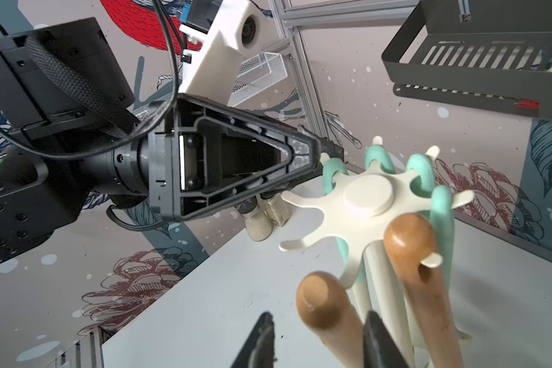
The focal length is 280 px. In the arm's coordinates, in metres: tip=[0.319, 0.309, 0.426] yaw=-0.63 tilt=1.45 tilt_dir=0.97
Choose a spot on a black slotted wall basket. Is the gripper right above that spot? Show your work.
Black slotted wall basket: pixel (476, 86)
Where the gripper would land: (323, 342)
Error right in the picture: about 0.168 m
Error up in the picture: about 0.256 m
Picture right, in the arm's axes = (cos(yaw), sin(yaw)) = (cos(-0.63), sin(-0.63)) = (0.808, -0.589)
Picture up, in the arm's axes = (-sin(yaw), cos(yaw)) = (0.589, 0.808)
Move = error right * picture right + error up * picture up = 0.168 * (0.808, -0.589) + 0.256 * (0.589, 0.808) = (0.287, 0.108) m
Target = tip + move = (0.319, 0.309) + (0.287, 0.108) = (0.606, 0.417) m
Distance to move = sqrt(0.287^2 + 0.108^2) = 0.307 m
Lined up (within 0.02 m)? 0.307 >= 0.02, so no
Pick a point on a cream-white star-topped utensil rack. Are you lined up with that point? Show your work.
Cream-white star-topped utensil rack: pixel (368, 194)
Where the gripper would land: (323, 342)
Error right in the picture: about 0.027 m
Error up in the picture: about 0.068 m
Picture right, in the arm's axes = (cos(yaw), sin(yaw)) = (cos(-0.63), sin(-0.63)) = (0.808, -0.589)
Picture up, in the arm's axes = (-sin(yaw), cos(yaw)) = (0.589, 0.808)
Move = error right * picture right + error up * picture up = 0.027 * (0.808, -0.589) + 0.068 * (0.589, 0.808) = (0.062, 0.039) m
Target = tip + move = (0.319, 0.309) + (0.062, 0.039) = (0.381, 0.348) m
Distance to move = sqrt(0.062^2 + 0.039^2) = 0.073 m
Lined up (within 0.02 m)? 0.073 >= 0.02, so no
